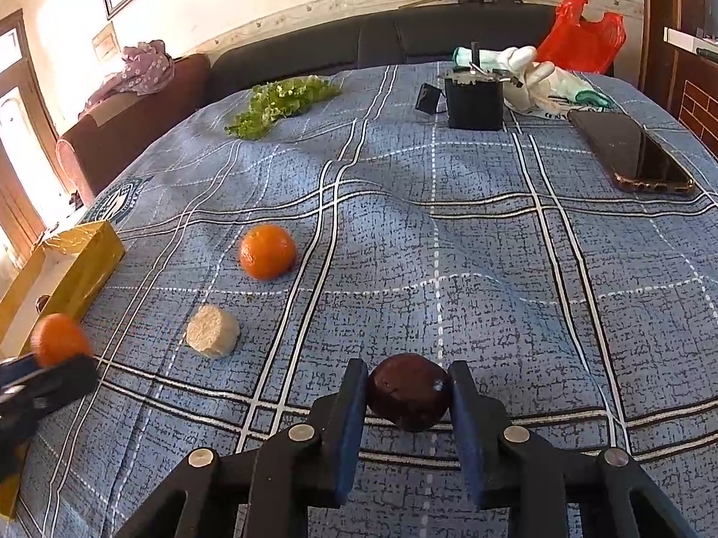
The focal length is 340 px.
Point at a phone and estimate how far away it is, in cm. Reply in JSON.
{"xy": [637, 153], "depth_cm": 21.9}
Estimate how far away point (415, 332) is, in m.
0.16
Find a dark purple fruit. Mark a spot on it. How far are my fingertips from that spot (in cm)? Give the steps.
Where the fingertips would meet: pixel (406, 375), depth: about 12.9 cm
Dark purple fruit: pixel (408, 390), depth: about 10.9 cm
Ahead = object depth - fingertip depth = 10.9 - 12.9 = -2.0 cm
Right of the fingertips: about 0.0 cm
Down from the fingertips: about -0.1 cm
Total distance = sqrt(ahead^2 + right^2 + down^2) = sqrt((-2.0)^2 + 0.0^2 + (-0.1)^2) = 2.0 cm
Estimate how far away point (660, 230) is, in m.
0.17
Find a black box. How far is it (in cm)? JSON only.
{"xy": [474, 102], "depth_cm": 27.6}
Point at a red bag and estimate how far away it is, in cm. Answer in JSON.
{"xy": [582, 38], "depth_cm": 69.0}
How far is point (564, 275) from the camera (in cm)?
16.5
